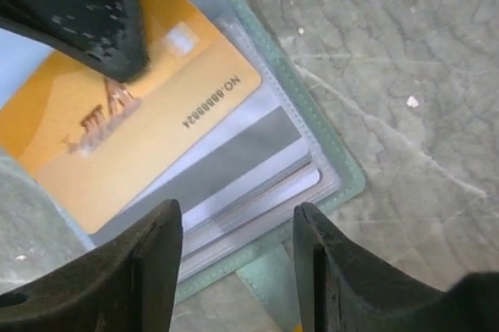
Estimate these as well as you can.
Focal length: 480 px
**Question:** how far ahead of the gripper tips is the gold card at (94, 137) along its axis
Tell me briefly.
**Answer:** Roughly 0.027 meters.

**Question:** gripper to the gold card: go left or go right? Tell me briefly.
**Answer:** Left.

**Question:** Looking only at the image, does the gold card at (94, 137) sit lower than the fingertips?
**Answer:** No.

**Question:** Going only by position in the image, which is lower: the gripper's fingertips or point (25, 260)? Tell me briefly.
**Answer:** In the image, point (25, 260) appears lower than the gripper's fingertips.

